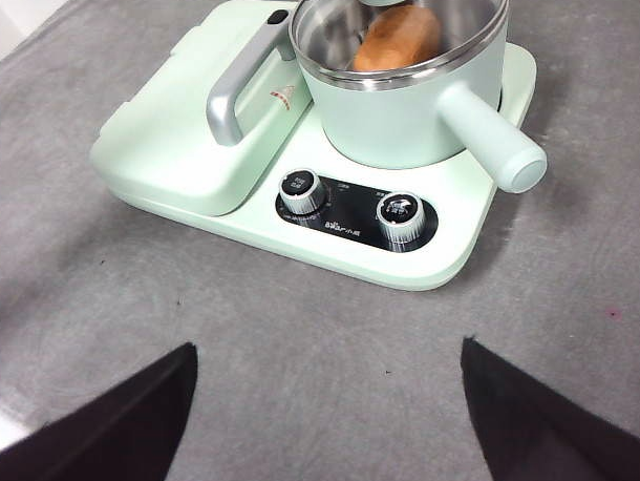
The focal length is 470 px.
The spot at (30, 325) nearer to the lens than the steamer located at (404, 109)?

No.

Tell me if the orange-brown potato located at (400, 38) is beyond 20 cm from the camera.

Yes.

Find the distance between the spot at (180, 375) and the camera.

11.0 cm.

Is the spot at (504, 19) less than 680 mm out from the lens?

Yes.

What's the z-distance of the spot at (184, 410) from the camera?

11.3 cm.

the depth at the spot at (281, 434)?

34.0 cm.

